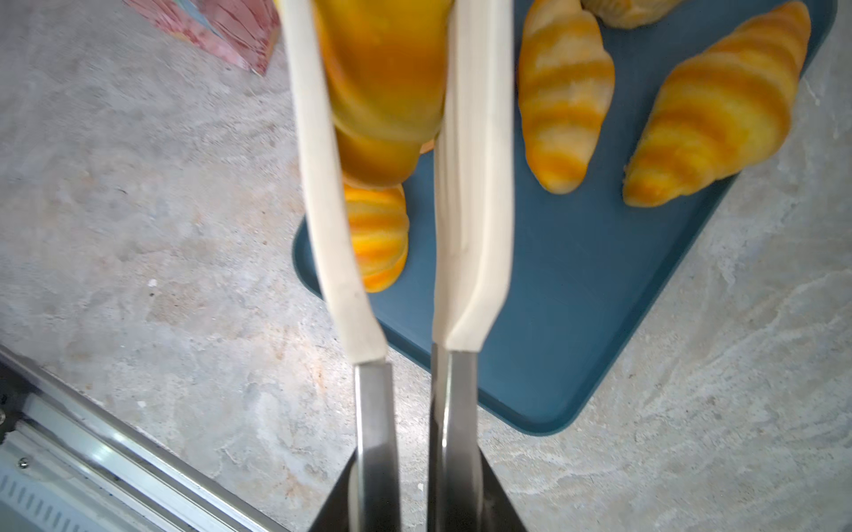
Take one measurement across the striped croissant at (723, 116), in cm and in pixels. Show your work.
Real size ≈ 7.7 cm
Edges: (687, 60), (754, 163)
Apparent size = √((754 - 687)² + (163 - 60)²) = 123 px
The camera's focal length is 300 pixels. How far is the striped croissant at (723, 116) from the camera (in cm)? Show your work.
Depth = focal length × real size / apparent size = 300 × 7.7 / 123 = 18.8 cm
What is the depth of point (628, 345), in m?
0.245
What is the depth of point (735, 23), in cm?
22.3
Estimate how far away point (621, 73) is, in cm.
23.1
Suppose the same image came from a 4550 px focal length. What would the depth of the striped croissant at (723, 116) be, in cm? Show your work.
Depth = focal length × real size / apparent size = 4550 × 7.7 / 123 = 284.8 cm
